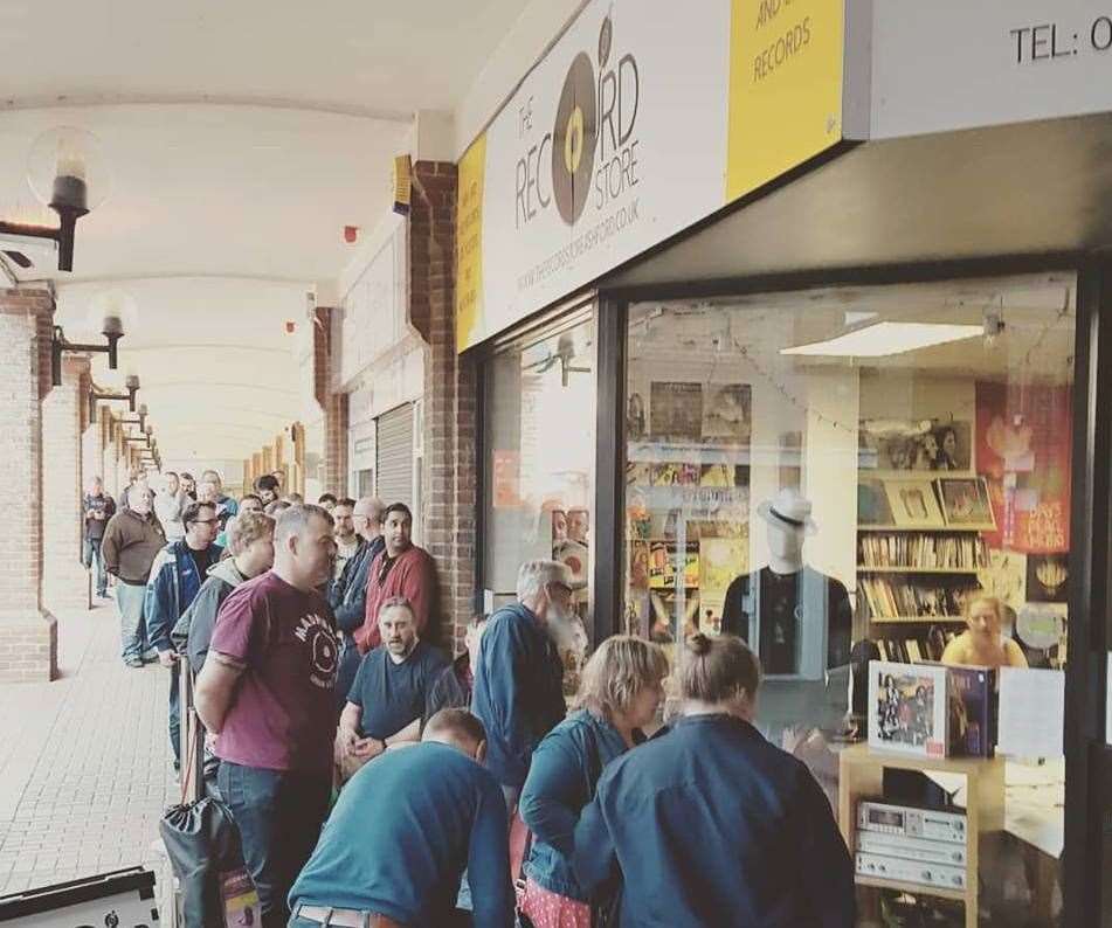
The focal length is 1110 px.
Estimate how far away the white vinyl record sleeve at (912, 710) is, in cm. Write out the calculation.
Edge pixels: (907, 663), (907, 754)
Real span ≈ 32.4 cm
Apparent span = 754 − 663 = 91 px
Distance = focal length × real span / apparent span = 1110 × 32.4 / 91 = 395.2 cm
